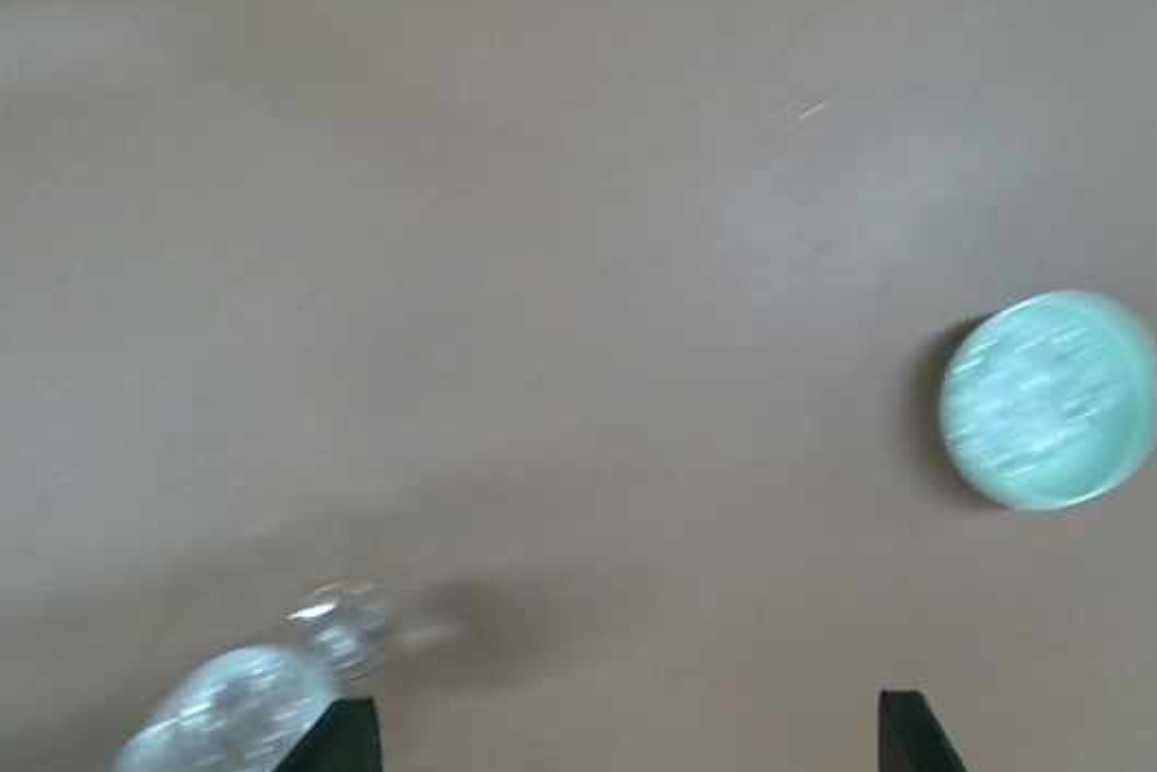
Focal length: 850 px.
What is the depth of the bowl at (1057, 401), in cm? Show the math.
True size ≈ 13.5 cm
Opposite edges: (1007, 308), (1100, 494)
Size in pixels = √((1100 − 1007)² + (494 − 308)²) = 208 px
Depth = focal length × true size ÷ size in pixels = 850 × 13.5 ÷ 208 = 55.2 cm
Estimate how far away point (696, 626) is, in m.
0.579
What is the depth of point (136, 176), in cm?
53.6
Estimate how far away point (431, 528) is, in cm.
56.3
